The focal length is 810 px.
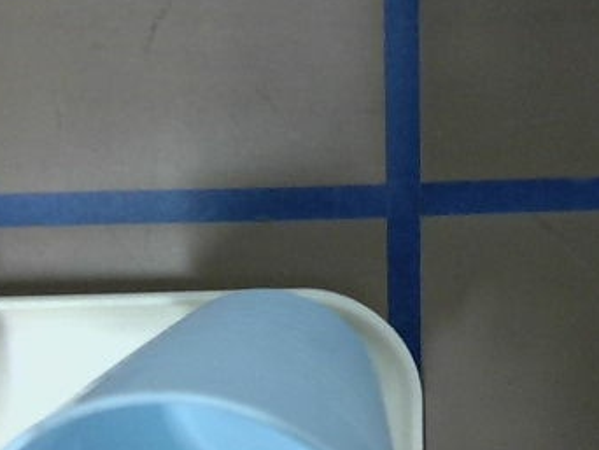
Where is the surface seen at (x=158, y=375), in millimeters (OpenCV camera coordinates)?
(-25, 26, 144)

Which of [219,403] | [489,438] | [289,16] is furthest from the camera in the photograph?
[489,438]

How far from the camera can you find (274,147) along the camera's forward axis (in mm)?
239

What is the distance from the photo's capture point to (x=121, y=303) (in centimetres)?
24.4

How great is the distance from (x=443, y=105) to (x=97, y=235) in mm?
110

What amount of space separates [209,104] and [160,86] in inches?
0.58

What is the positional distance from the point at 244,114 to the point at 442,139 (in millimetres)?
58

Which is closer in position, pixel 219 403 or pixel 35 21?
pixel 219 403

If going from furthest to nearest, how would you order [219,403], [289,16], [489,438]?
[489,438]
[289,16]
[219,403]

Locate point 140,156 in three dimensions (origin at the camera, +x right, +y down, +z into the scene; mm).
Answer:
(-46, -20, 241)

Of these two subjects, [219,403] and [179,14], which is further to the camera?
[179,14]

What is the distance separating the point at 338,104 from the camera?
0.235 metres

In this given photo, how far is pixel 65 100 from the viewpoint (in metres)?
0.239

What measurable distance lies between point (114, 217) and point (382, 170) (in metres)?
0.081

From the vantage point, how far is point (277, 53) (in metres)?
0.233

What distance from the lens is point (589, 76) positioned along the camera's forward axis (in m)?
0.230

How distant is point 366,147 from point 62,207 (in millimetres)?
92

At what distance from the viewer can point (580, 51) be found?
0.228m

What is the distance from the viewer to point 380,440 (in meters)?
0.156

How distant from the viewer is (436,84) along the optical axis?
23.2 cm

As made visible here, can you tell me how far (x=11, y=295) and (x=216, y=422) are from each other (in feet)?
0.272

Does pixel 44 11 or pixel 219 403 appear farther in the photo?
pixel 44 11

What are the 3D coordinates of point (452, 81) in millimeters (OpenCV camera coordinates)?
(44, -41, 232)
